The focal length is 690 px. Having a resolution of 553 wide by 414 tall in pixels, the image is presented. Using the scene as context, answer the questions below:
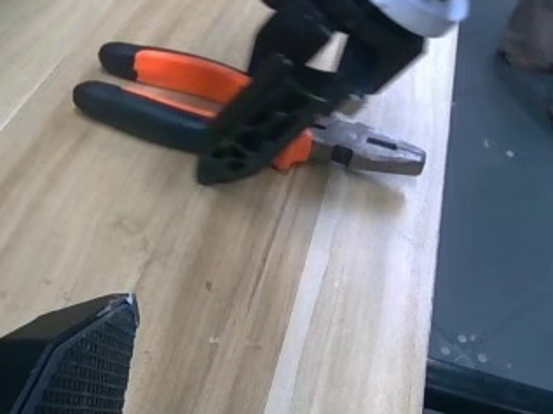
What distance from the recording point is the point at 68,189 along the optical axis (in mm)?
279

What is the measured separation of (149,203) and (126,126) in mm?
41

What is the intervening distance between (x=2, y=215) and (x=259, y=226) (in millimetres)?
98

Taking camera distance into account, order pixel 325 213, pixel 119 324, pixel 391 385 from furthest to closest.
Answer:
pixel 325 213, pixel 391 385, pixel 119 324

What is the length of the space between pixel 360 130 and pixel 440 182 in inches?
1.91

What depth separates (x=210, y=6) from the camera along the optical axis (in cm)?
39.9

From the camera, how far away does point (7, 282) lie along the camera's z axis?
0.24 metres

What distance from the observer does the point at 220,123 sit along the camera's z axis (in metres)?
0.28

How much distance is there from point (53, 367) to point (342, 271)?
0.21 meters

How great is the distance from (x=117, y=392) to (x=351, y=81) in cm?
17.8

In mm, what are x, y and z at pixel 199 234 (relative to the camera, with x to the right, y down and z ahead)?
(-30, 11, 275)

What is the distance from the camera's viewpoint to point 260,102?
10.19 inches

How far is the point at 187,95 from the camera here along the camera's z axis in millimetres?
334

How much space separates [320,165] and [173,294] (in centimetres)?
10.2

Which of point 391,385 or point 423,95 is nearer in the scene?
point 391,385

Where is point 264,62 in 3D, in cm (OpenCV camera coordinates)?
(-0.4, -5.4, 26.4)

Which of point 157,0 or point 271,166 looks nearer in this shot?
point 271,166

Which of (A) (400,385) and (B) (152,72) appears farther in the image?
(B) (152,72)

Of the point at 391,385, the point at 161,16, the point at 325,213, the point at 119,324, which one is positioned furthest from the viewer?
the point at 161,16

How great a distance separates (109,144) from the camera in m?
0.30

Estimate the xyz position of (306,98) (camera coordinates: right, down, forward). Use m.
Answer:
(0.011, -0.039, 0.252)

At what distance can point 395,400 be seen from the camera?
239 mm

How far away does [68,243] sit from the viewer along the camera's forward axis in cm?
25.9
